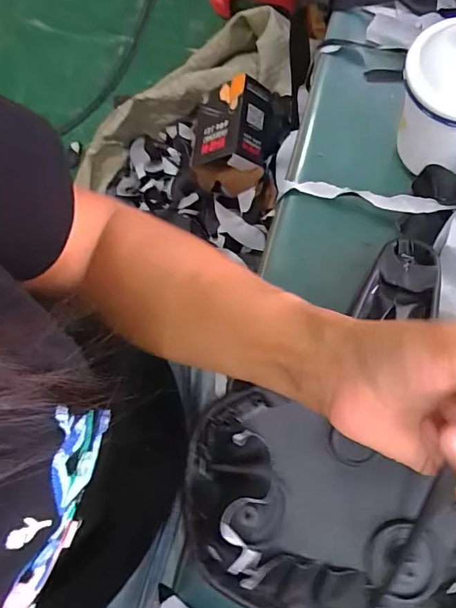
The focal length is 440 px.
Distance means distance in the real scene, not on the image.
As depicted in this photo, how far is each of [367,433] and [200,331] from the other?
0.110 m

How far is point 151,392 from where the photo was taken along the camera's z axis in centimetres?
43.1

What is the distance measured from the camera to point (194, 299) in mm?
265

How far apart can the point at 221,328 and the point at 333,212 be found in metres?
0.173

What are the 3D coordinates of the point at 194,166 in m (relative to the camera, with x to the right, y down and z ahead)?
(-0.036, -0.248, 0.852)

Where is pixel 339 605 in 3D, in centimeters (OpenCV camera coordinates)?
(6.7, 17.3, 23.8)

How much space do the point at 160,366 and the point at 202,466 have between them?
0.570 ft

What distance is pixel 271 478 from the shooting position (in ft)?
0.825

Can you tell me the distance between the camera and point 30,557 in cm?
19.6

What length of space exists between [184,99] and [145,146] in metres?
0.126

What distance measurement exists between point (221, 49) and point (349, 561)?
0.953 m

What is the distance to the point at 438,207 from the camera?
12.36 inches

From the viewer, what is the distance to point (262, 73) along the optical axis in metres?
0.832

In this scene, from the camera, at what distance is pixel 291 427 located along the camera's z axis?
10.46 inches

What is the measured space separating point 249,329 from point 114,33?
189.4 cm

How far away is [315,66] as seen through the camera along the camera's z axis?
1.423ft

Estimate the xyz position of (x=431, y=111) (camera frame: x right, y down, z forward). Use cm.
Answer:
(14.0, -13.0, 27.4)

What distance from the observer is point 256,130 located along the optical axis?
760 mm
